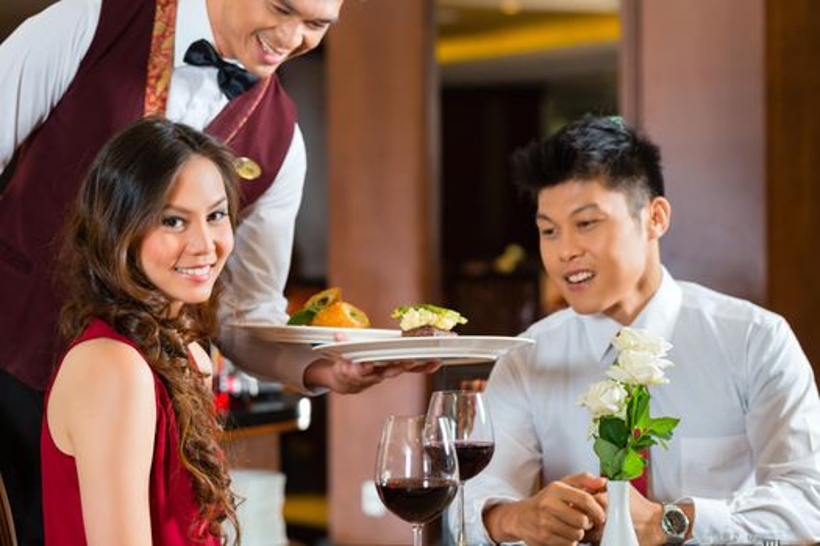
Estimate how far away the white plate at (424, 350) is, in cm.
251.4
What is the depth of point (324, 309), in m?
2.785
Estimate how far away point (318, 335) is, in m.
2.640
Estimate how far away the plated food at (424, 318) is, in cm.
265.2
